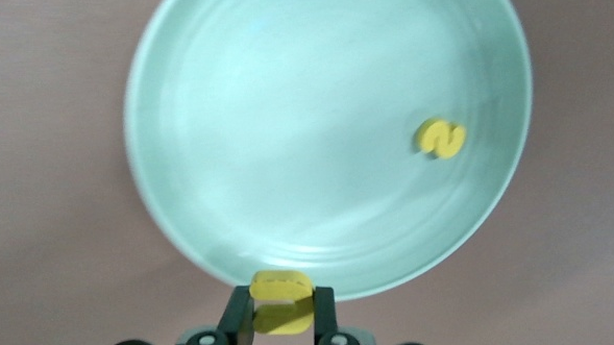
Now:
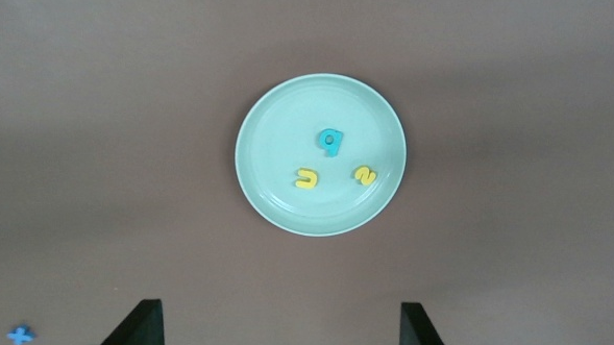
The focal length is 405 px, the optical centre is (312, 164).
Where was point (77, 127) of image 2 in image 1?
out of view
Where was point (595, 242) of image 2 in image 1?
out of view
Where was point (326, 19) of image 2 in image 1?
out of view
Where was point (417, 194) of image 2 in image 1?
[552, 139]
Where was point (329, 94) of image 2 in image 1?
out of view
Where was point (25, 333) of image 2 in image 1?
out of view
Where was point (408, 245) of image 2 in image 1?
[550, 237]
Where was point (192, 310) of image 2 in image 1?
out of view
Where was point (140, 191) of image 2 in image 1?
[5, 319]
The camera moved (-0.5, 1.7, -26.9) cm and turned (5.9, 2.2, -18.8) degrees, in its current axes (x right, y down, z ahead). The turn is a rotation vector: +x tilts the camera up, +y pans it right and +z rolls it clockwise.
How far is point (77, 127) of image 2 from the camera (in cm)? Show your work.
In image 1: out of view, so can't triangulate
Depth by eye ≈ 46.3 cm
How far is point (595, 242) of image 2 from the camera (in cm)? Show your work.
In image 1: out of view, so can't triangulate
Depth by eye ≈ 55.7 cm
